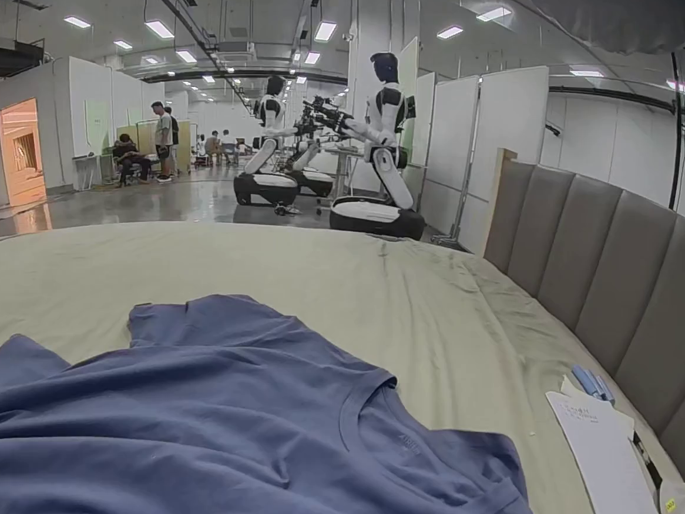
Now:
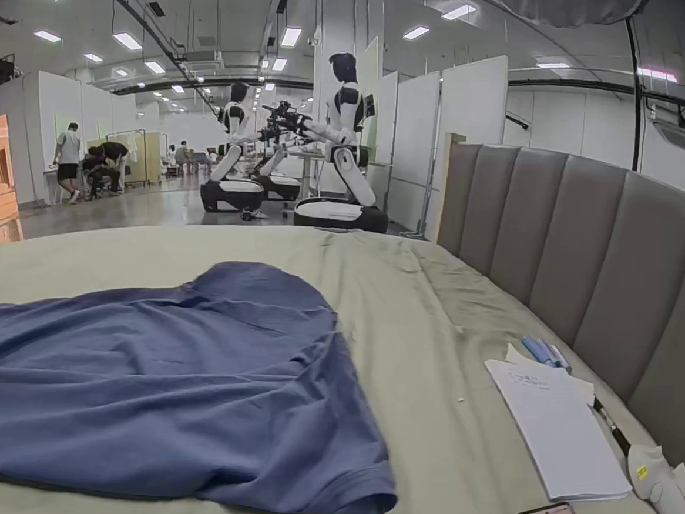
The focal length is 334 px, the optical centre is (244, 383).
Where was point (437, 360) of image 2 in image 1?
[507, 391]
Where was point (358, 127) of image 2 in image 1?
[398, 129]
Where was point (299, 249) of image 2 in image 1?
[360, 260]
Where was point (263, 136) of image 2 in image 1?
[298, 131]
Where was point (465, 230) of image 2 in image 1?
[515, 249]
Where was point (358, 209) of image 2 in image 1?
[396, 211]
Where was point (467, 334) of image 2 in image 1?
[528, 364]
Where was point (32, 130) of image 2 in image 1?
[62, 115]
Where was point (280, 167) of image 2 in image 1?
[313, 162]
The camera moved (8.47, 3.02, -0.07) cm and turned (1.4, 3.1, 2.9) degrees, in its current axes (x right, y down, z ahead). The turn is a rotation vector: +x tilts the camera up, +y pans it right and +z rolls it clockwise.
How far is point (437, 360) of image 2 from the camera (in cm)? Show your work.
Same point in image 1: (507, 391)
Lens distortion: too large to triangulate
Depth ≈ 36.2 cm
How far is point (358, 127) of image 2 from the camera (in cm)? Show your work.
Same point in image 1: (398, 129)
Lens distortion: too large to triangulate
Depth ≈ 182.6 cm
